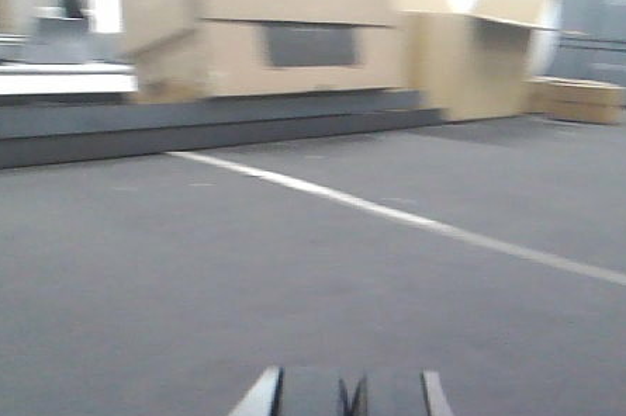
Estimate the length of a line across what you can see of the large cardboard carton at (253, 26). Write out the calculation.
Actual size ≈ 52.2 cm
Edge pixels: (124, 30), (395, 23)
Size in the image = √((395 - 124)² + (30 - 23)²) = 271 px
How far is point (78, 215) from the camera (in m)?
0.763
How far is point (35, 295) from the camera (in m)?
0.549
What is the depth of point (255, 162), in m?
1.096
